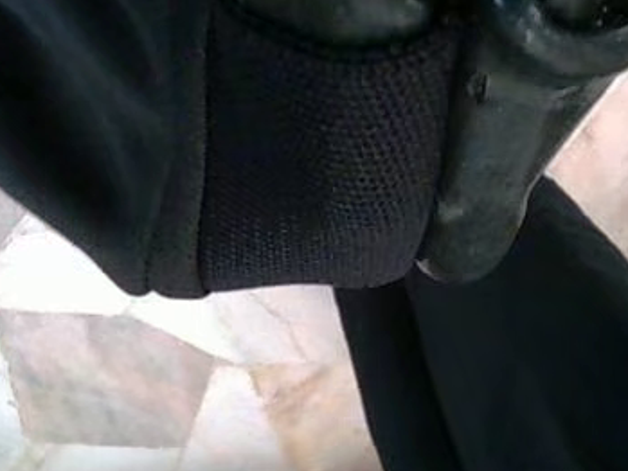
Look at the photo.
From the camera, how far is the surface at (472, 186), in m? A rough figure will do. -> ~0.08 m
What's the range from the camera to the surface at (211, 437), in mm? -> ~1149 mm
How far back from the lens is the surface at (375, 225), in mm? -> ~77 mm
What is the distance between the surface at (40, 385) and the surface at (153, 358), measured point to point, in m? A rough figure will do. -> ~0.16 m
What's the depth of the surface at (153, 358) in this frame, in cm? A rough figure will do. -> ~104 cm
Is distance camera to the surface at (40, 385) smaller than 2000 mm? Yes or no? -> yes
